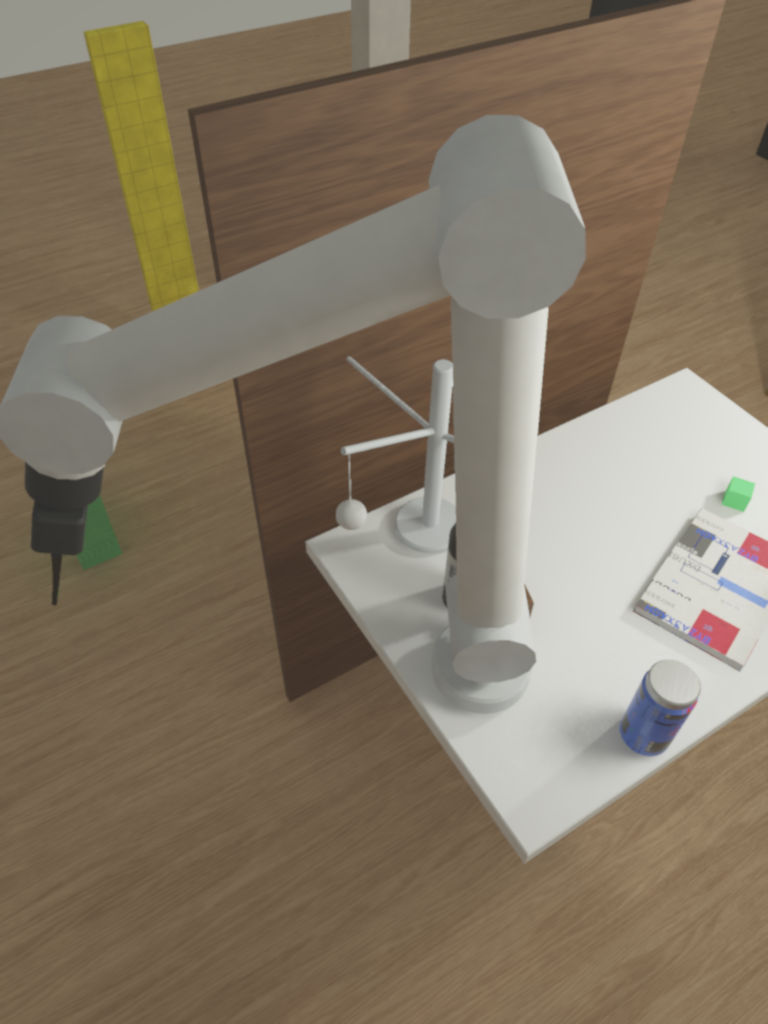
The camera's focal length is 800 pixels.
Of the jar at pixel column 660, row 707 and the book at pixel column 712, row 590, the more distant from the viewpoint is the book.
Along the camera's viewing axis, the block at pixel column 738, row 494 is 122.4 cm out.
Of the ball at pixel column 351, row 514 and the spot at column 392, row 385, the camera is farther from the spot at column 392, row 385.
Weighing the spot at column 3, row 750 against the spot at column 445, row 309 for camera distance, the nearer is the spot at column 445, row 309.
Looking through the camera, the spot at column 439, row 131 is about 103.6 cm away.
